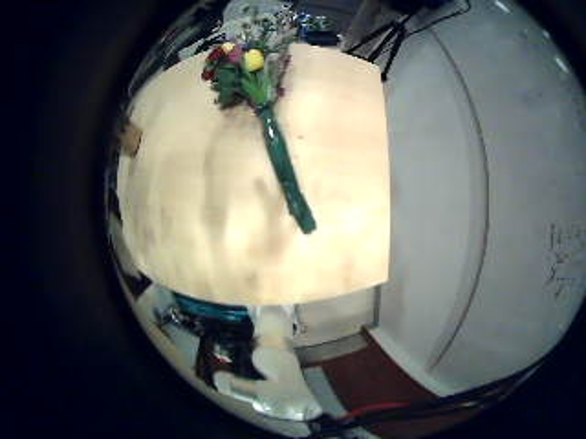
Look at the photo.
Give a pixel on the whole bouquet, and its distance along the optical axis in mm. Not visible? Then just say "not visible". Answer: (275, 147), 246 millimeters
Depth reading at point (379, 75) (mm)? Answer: 433 millimeters
